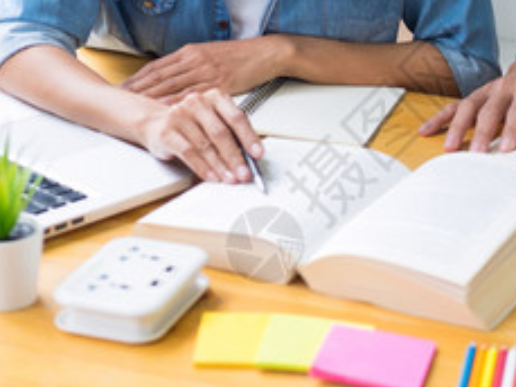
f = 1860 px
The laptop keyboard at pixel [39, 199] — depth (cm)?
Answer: Looks like 131.8 centimetres.
